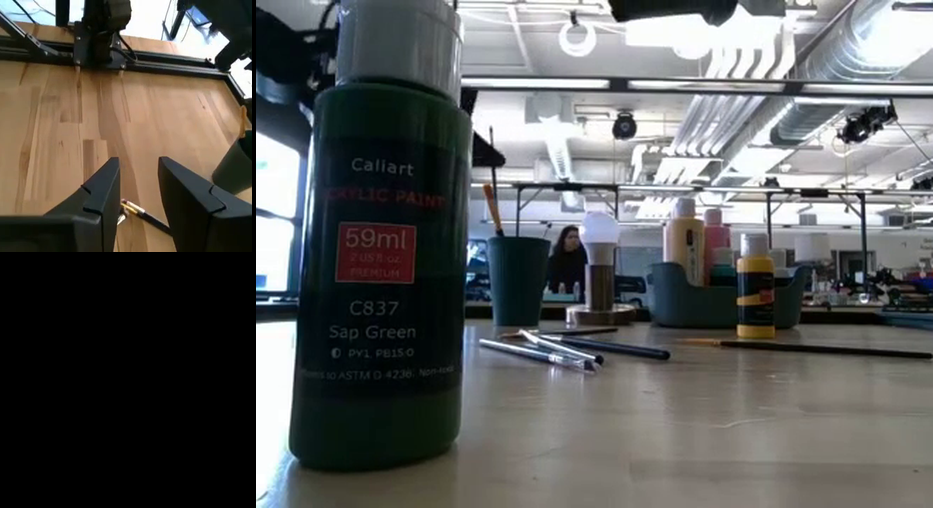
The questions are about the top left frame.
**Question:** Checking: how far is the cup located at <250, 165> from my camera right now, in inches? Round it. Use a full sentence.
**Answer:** Seen from the camera, the cup located at <250, 165> lies at a depth of 13 inches.

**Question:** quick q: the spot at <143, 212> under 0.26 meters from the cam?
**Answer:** No

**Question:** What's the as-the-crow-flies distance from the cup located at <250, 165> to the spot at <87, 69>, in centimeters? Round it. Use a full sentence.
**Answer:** The direct distance between the cup located at <250, 165> and the spot at <87, 69> works out to 41 centimeters.

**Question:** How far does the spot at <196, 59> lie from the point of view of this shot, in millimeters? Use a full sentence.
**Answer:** The camera is separated from the spot at <196, 59> by 666 millimeters.

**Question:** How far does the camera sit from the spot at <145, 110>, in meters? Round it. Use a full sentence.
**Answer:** The distance from the camera to the spot at <145, 110> is 0.50 meters.

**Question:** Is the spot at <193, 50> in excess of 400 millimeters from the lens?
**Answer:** Yes

